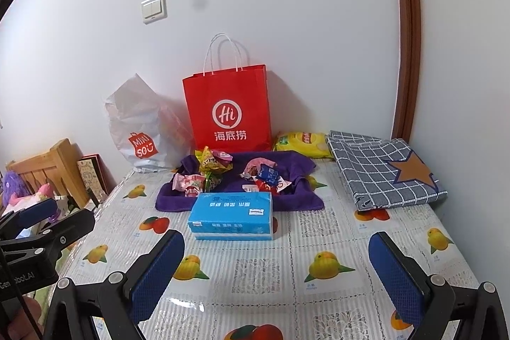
### Can you tell me whether the blue tissue pack or the purple cloth is closer to the camera? Answer in JSON.
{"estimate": "blue tissue pack"}

### 6 inches of clearance, enough for the blue tissue pack? Answer in JSON.
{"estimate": true}

